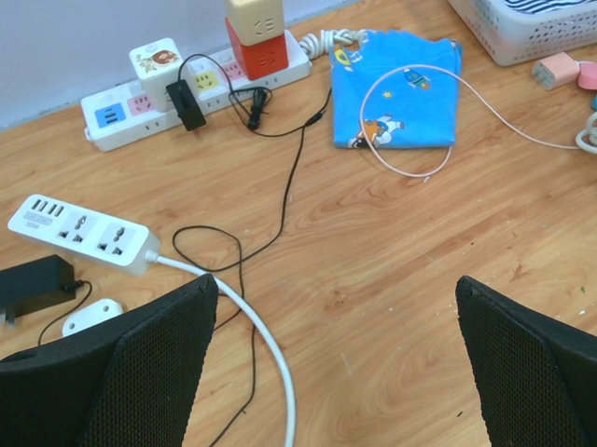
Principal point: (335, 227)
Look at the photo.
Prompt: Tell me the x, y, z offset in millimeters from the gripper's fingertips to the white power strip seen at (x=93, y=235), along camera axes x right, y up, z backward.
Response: [-258, 10, -279]

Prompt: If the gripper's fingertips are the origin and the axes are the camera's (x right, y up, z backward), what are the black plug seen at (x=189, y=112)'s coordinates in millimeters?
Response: [-170, 154, -320]

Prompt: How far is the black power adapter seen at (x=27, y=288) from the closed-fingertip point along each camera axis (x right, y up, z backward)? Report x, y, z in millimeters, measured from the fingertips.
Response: [-309, -42, -250]

